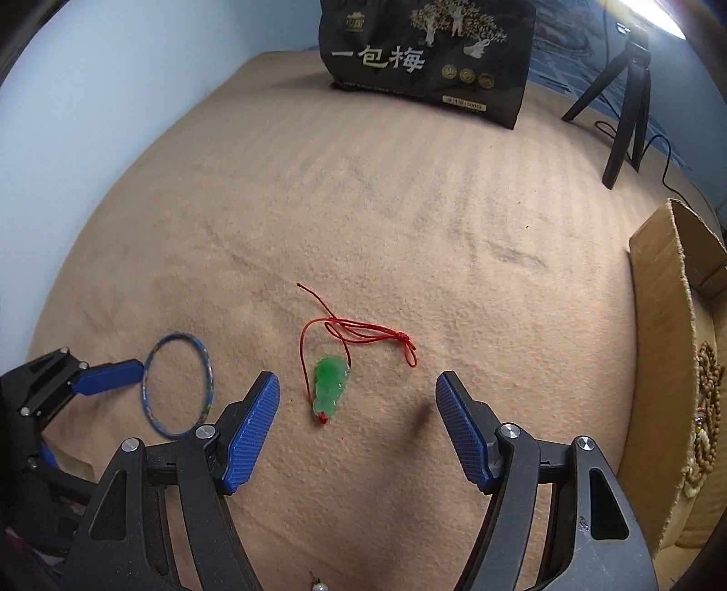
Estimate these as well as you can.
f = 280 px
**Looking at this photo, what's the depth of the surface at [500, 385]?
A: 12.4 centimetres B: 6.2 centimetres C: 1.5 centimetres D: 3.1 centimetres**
A

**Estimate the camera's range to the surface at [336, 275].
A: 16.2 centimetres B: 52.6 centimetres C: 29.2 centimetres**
A

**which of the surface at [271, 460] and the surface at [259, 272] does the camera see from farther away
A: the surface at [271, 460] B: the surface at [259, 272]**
B

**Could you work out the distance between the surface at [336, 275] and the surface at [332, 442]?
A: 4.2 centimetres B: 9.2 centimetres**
B

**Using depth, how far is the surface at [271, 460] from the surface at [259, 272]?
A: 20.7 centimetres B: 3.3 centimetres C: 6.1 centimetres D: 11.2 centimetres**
D

